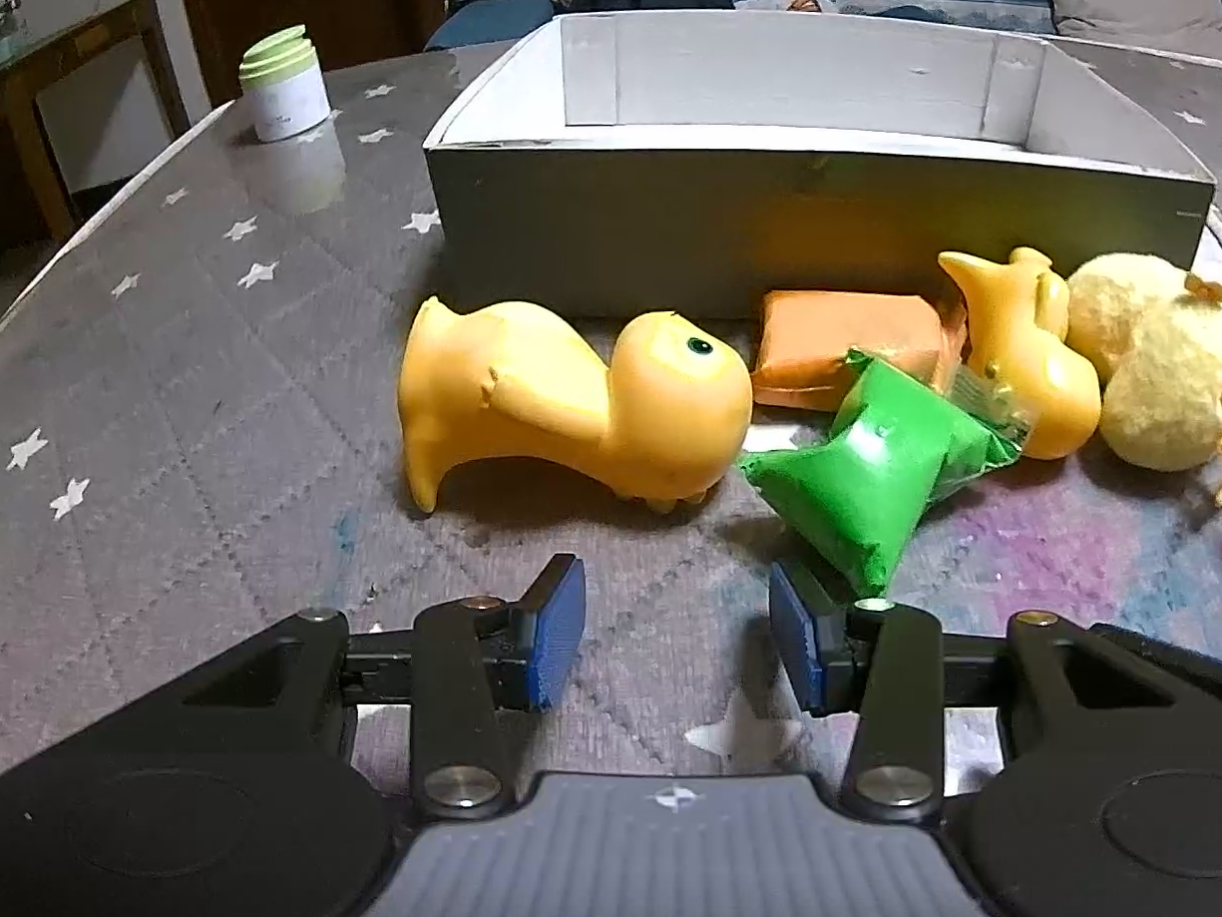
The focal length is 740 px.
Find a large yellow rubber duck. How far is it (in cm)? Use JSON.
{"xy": [565, 400], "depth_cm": 17.8}
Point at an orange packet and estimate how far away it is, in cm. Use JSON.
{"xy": [834, 340], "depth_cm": 21.9}
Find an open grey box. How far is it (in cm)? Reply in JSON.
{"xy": [814, 211], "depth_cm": 23.1}
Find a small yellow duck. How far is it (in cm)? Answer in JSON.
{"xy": [1033, 350], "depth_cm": 19.8}
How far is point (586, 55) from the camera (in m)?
0.377
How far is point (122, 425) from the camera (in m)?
0.241
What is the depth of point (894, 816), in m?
0.056
